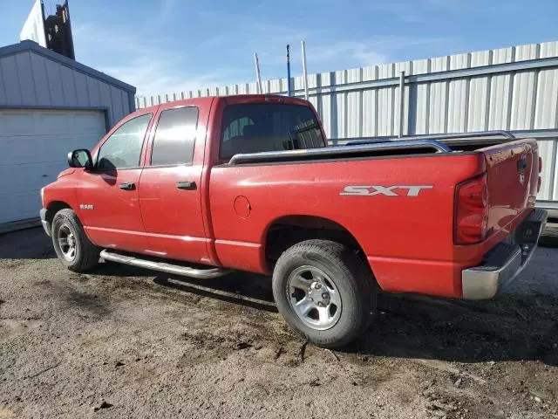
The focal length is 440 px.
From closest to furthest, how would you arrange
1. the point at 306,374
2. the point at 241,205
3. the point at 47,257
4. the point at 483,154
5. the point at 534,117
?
the point at 483,154 < the point at 306,374 < the point at 241,205 < the point at 47,257 < the point at 534,117

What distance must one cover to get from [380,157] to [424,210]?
1.50ft

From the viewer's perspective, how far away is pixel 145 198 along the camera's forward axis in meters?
4.43

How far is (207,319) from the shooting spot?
13.4 ft

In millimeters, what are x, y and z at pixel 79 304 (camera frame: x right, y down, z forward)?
(-2103, 998, 4648)

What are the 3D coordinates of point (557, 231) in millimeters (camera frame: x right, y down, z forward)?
(4240, 338, 6703)

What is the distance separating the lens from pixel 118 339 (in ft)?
12.3

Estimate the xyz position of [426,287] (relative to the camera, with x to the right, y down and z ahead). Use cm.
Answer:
(97, 51, 290)

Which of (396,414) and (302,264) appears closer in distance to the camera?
(396,414)

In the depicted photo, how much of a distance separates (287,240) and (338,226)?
0.74 metres

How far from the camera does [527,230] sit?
367cm

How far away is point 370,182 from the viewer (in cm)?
292

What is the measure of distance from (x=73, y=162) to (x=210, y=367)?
10.6 feet

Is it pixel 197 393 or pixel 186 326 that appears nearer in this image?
pixel 197 393

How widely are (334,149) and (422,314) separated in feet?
6.08

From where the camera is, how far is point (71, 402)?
286 centimetres

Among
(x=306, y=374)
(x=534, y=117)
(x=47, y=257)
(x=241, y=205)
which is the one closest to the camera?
(x=306, y=374)

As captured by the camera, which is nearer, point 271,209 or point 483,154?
point 483,154

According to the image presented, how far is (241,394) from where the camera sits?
287cm

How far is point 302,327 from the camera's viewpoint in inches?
138

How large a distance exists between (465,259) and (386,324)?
52.9 inches

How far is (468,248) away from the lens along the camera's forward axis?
8.85 ft

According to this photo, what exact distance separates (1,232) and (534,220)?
924 centimetres
